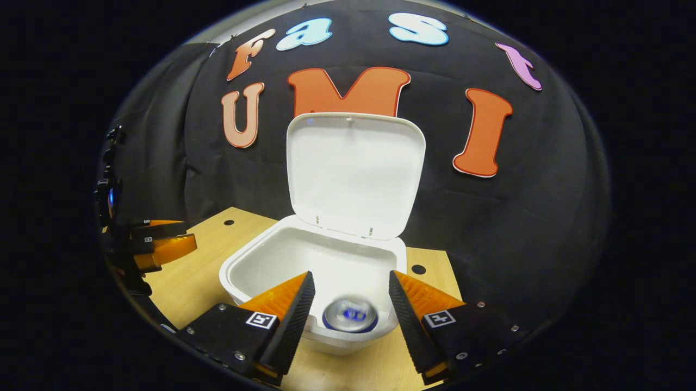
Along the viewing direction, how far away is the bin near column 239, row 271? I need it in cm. The camera is 16.6 cm from the bin near column 239, row 271.
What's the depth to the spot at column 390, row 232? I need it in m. Approximately 0.258 m.
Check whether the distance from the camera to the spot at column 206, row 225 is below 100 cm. Yes.
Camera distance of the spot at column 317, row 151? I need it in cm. 22.9 cm or so.
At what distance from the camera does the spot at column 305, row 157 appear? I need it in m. It's about 0.237 m away.
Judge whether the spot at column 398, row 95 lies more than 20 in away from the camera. No.
